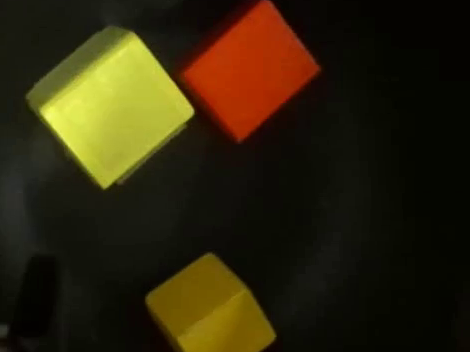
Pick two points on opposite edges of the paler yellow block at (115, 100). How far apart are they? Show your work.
True size ≈ 3.4 cm
Edge pixels: (63, 145), (159, 64)
Size in pixels = √((159 − 63)² + (145 − 64)²) = 126 px
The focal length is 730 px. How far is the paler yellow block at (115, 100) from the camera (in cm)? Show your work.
Distance from the camera = focal length × true size / size in pixels = 730 × 3.4 / 126 = 19.7 cm
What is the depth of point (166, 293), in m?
0.235
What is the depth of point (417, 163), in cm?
21.9
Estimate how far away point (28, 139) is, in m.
0.225
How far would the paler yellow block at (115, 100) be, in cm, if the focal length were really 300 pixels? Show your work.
Distance from the camera = focal length × true size / size in pixels = 300 × 3.4 / 126 = 8.1 cm
